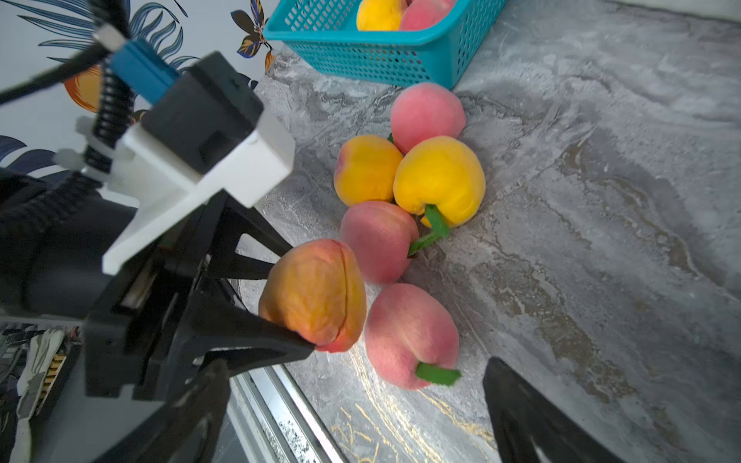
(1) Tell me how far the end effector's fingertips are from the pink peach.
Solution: The gap from the gripper tips to the pink peach is around 3.5 in.
